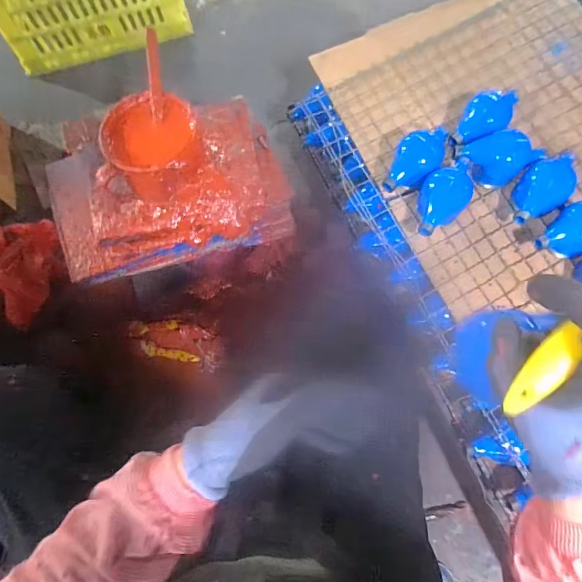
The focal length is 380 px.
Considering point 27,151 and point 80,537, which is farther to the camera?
point 27,151

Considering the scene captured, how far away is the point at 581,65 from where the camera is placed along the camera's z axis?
807mm

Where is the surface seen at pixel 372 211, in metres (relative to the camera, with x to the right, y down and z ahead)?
(0.154, -0.148, 0.739)

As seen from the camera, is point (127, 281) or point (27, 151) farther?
point (27, 151)

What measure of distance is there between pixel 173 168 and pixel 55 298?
1.374 ft

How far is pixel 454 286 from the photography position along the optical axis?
673 millimetres

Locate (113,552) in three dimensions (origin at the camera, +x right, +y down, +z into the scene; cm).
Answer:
(-13.0, 19.1, 26.8)

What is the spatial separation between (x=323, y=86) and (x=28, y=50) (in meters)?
0.82

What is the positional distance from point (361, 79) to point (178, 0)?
61.4 cm

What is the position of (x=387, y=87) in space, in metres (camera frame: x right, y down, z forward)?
(0.197, -0.412, 0.818)

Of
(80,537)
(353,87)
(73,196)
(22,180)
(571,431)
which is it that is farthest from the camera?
(22,180)

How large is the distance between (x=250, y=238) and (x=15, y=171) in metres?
0.74

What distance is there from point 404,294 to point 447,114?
1.264 feet

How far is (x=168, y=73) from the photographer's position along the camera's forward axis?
104.9 centimetres

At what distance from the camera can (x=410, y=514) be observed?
15.95 inches

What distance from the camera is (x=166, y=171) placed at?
0.54 m

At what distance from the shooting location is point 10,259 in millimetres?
710

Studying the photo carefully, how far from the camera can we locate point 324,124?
794 mm

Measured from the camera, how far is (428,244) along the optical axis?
0.71m

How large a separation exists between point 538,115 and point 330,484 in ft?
2.71

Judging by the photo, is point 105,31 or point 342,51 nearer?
point 342,51

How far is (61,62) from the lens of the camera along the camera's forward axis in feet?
3.66

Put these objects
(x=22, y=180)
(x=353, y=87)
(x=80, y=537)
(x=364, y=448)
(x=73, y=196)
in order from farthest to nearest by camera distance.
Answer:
1. (x=22, y=180)
2. (x=353, y=87)
3. (x=73, y=196)
4. (x=364, y=448)
5. (x=80, y=537)
